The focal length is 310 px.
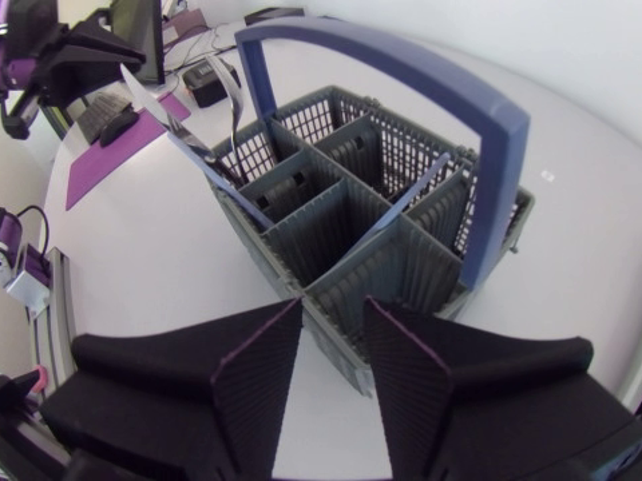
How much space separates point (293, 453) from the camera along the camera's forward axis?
203 mm

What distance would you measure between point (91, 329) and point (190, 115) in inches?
17.95

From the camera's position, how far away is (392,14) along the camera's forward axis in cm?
61.4

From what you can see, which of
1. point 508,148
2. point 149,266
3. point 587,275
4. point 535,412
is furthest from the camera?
point 149,266

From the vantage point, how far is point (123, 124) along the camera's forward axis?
593 mm

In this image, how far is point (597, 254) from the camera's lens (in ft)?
0.77

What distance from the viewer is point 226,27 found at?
3.431ft

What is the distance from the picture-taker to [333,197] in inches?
8.17

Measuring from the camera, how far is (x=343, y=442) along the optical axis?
203 mm

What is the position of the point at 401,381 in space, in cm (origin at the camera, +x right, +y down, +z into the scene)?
(1.9, 3.4, 6.6)

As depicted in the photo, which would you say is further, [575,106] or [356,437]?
[575,106]

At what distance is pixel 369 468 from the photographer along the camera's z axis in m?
0.19

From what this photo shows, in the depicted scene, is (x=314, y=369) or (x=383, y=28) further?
(x=383, y=28)

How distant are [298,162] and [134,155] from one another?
47.7cm

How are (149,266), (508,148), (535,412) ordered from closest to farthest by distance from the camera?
(535,412) → (508,148) → (149,266)

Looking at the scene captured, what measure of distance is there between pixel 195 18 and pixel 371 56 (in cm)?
228.6

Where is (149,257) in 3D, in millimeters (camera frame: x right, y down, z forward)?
(-225, 24, 353)

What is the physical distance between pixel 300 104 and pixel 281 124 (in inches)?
1.75

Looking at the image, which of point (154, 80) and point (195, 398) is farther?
point (154, 80)

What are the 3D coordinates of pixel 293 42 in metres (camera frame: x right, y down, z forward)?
(-0.083, -0.546, 0.710)

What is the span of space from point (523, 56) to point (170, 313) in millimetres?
734

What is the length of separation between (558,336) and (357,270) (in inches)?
8.18

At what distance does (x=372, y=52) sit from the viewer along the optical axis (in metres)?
0.10
